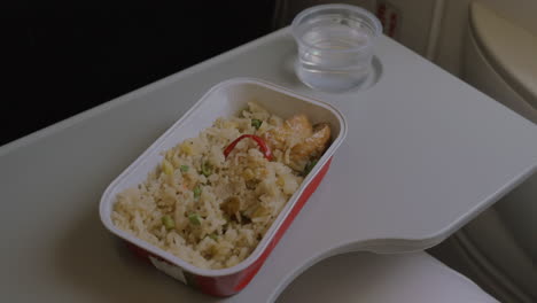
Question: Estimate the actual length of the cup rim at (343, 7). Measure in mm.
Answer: 73

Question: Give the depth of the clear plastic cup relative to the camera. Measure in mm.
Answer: 687

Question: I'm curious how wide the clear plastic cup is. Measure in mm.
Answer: 72

